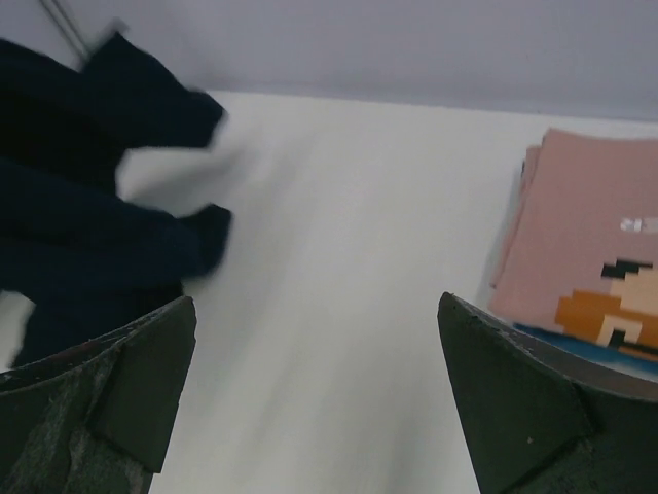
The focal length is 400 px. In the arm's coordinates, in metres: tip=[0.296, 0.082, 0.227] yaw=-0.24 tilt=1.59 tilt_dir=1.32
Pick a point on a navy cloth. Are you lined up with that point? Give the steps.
Navy cloth: at (97, 259)
Where the gripper would land, going straight down: (379, 458)
Error right in the picture ≈ -0.211 m
Error up in the picture ≈ 0.132 m
Picture right, in the arm's axes = (cos(yaw), sin(yaw)) = (cos(-0.24), sin(-0.24)) = (0.971, -0.238)
Picture up, in the arm's axes = (-sin(yaw), cos(yaw)) = (0.238, 0.971)
Move = error right * picture right + error up * picture up = -0.211 * (0.971, -0.238) + 0.132 * (0.238, 0.971) = (-0.173, 0.178) m
Target = tip + move = (0.296, 0.082) + (-0.173, 0.178) = (0.123, 0.260) m
Length of the move = sqrt((-0.173)^2 + 0.178^2) = 0.248 m
Lined up (within 0.02 m)? 0.248 >= 0.02, so no
